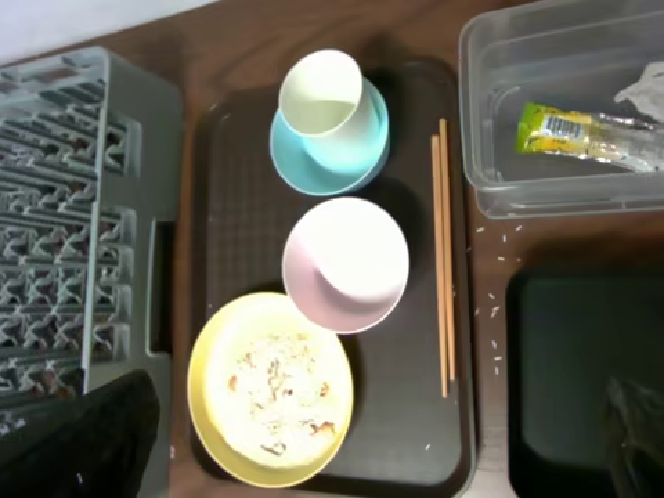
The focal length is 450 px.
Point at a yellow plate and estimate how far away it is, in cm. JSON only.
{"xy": [262, 310], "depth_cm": 46.2}
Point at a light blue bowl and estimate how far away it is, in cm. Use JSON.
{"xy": [311, 179], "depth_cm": 43.9}
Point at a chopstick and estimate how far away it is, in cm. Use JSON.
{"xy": [435, 139], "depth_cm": 42.5}
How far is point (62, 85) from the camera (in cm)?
51.0
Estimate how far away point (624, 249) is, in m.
0.368
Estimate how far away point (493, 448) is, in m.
0.383
